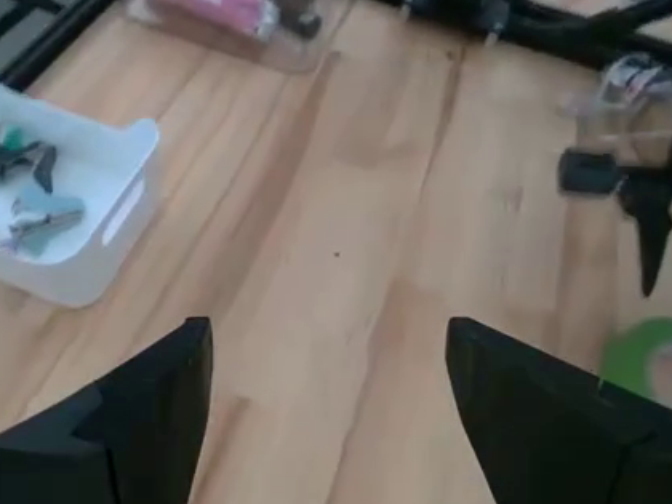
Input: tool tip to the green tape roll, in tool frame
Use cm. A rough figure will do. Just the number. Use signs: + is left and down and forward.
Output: -26, 14, 25
